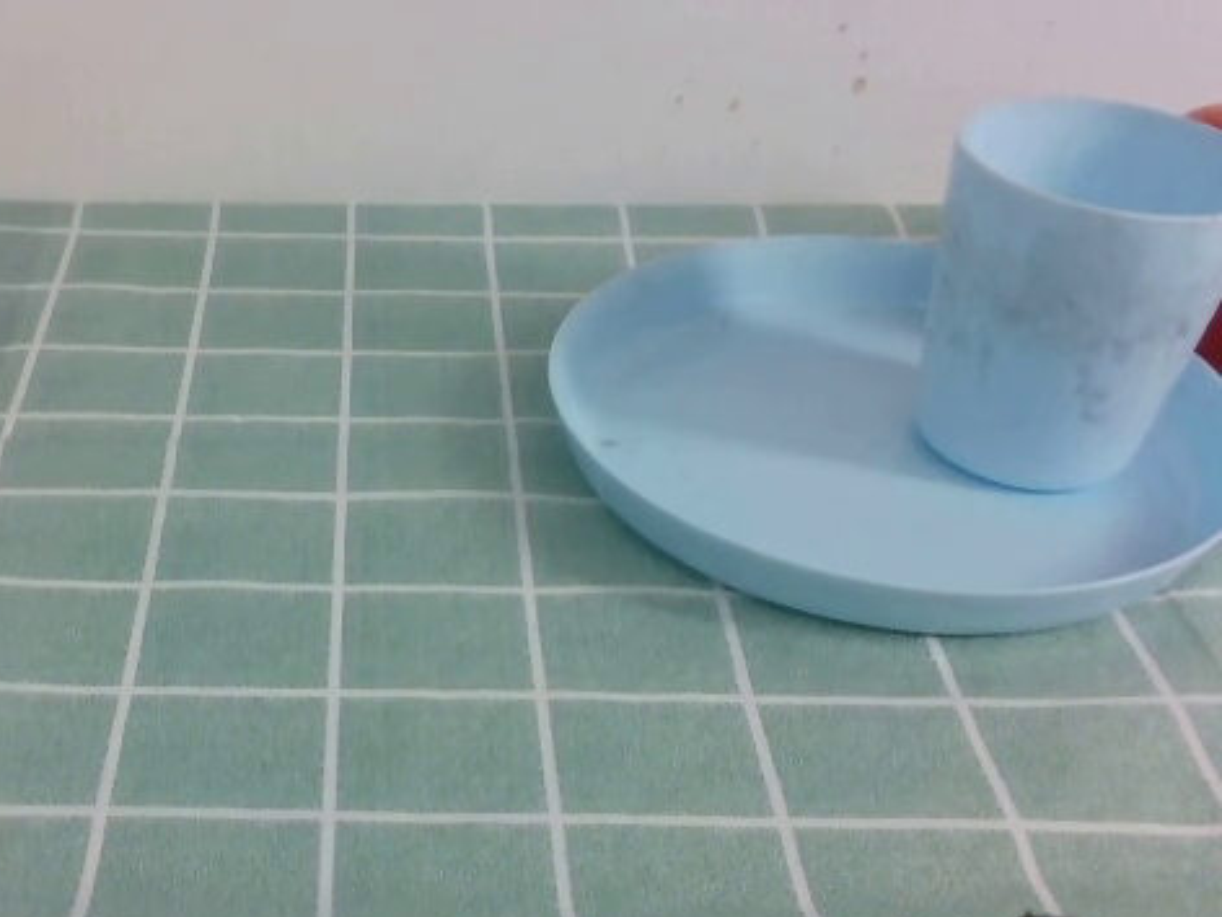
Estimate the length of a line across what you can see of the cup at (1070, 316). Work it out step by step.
Actual span ≈ 10.4 cm
Edges: (1042, 488), (1107, 103)
Span in pixels = √((1107 - 1042)² + (488 - 103)²) = 390 px
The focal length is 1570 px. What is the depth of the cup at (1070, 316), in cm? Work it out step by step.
Distance from the camera = focal length × actual span / span in pixels = 1570 × 10.4 / 390 = 41.9 cm
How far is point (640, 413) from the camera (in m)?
0.464
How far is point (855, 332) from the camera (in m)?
0.508
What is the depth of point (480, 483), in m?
0.441
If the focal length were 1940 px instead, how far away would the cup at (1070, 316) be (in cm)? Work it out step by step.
Distance from the camera = focal length × actual span / span in pixels = 1940 × 10.4 / 390 = 51.7 cm
